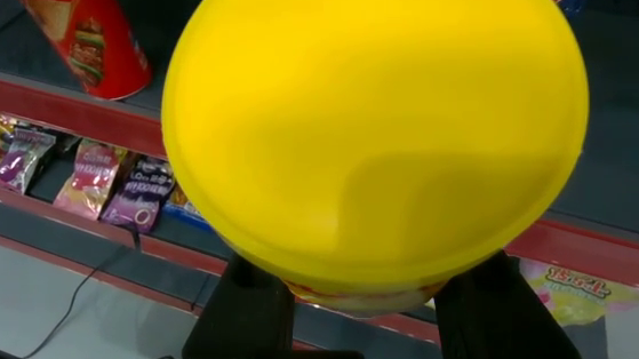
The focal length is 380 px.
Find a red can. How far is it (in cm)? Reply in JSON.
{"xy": [73, 9], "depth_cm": 27.6}
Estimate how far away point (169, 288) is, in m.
1.087
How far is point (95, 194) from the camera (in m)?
0.779
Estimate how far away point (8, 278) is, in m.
1.219
